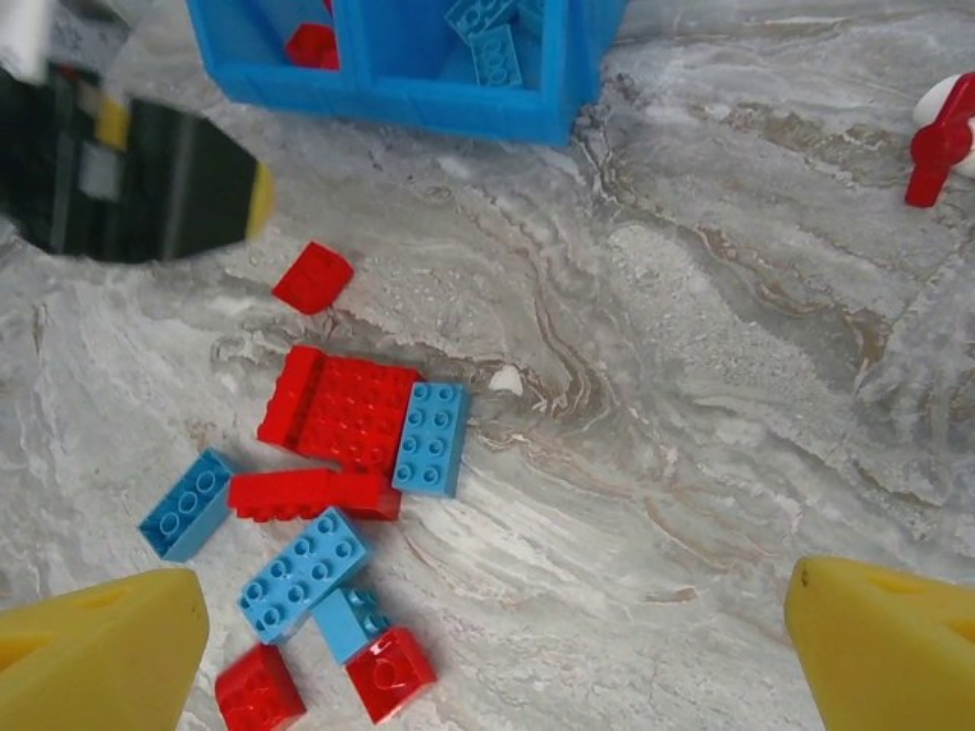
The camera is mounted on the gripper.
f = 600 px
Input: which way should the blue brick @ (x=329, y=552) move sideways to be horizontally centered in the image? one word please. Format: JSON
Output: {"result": "right"}
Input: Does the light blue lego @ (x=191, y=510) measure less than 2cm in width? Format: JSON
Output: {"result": false}
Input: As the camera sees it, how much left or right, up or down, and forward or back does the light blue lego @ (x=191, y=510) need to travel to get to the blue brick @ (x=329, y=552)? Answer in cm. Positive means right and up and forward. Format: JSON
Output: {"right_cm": 9.8, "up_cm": -0.8, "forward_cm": -5.3}
